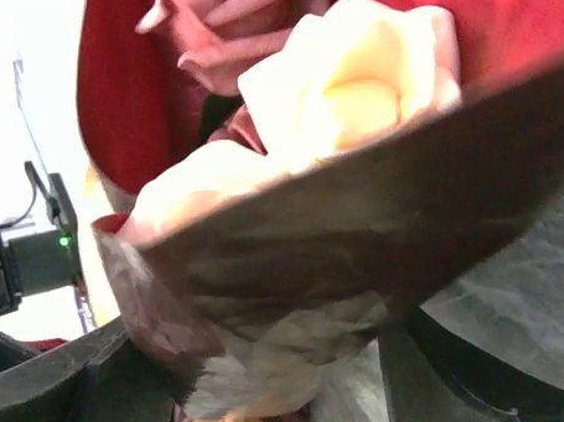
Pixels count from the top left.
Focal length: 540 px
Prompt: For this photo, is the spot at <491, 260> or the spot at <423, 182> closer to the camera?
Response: spot at <423, 182>

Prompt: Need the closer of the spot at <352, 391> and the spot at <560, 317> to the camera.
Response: spot at <560, 317>

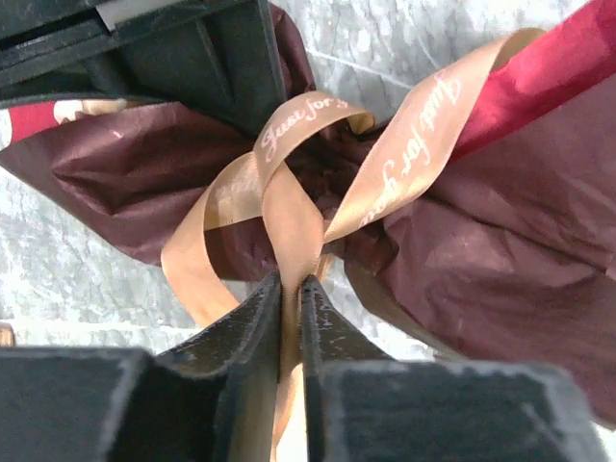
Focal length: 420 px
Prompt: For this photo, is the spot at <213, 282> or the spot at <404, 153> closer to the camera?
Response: spot at <404, 153>

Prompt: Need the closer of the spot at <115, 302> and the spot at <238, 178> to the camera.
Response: spot at <238, 178>

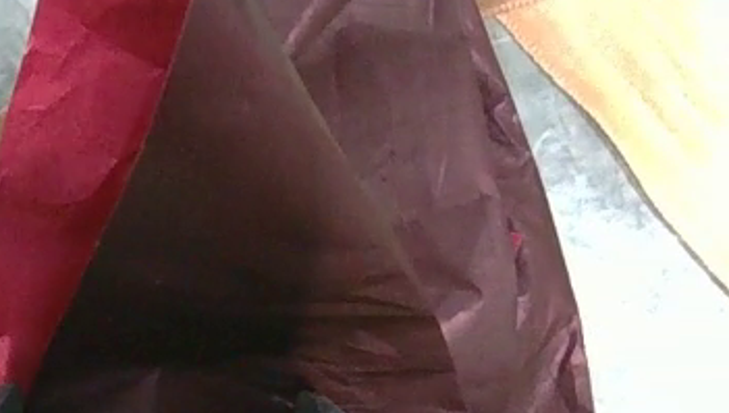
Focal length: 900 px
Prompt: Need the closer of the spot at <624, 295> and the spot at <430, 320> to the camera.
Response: spot at <430, 320>

